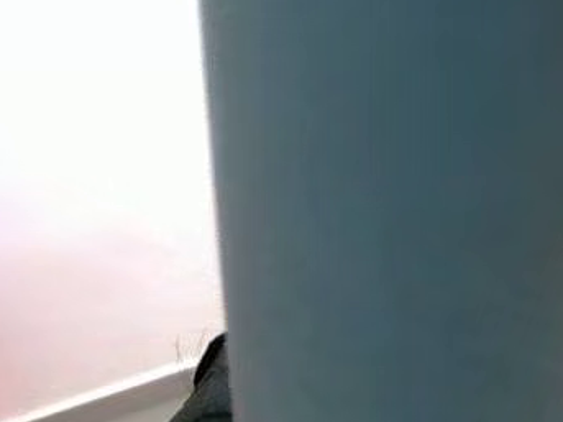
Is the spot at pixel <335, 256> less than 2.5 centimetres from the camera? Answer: No
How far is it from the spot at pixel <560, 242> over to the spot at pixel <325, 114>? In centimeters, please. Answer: 1.7 centimetres
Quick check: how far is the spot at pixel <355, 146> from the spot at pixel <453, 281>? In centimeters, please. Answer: 1.1 centimetres
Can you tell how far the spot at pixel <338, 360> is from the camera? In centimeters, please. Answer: 4.9 centimetres
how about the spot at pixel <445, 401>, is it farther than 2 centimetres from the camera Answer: Yes
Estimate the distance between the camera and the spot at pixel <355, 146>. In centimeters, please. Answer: 4.4 centimetres
